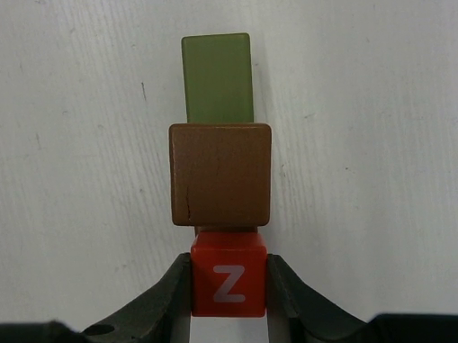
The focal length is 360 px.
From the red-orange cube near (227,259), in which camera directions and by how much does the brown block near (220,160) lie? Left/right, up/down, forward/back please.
Left 0.1 centimetres; up 3.3 centimetres; back 3.5 centimetres
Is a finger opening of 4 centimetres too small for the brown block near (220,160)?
No
